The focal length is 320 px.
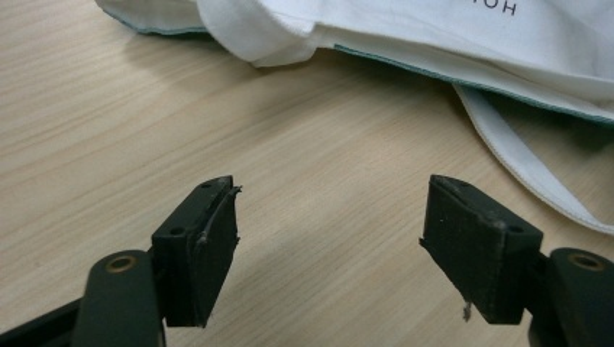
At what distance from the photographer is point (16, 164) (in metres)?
0.143

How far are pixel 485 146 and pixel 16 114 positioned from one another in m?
0.243

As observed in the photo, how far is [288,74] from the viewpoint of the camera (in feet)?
0.603

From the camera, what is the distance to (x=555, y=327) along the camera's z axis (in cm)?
6.2

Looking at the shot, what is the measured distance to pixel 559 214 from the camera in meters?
0.157

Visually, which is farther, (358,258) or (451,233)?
(358,258)

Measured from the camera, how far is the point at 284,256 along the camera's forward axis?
136 millimetres

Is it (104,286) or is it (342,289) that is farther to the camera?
(342,289)

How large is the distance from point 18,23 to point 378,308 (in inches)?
9.75

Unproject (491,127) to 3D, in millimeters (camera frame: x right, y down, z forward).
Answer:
(105, -26, 178)

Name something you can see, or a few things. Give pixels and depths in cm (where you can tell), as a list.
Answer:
- counter (109,123): 15.6 cm
- tote bag (435,36)

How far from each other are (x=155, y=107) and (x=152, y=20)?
61 mm

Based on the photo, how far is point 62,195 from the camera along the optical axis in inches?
5.43

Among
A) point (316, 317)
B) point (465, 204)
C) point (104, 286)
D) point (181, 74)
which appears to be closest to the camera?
point (104, 286)

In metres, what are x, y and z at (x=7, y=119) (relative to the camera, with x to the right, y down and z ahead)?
(-0.146, -0.027, 0.152)

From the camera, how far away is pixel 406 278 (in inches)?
5.29

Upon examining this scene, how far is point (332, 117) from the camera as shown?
17.1 cm
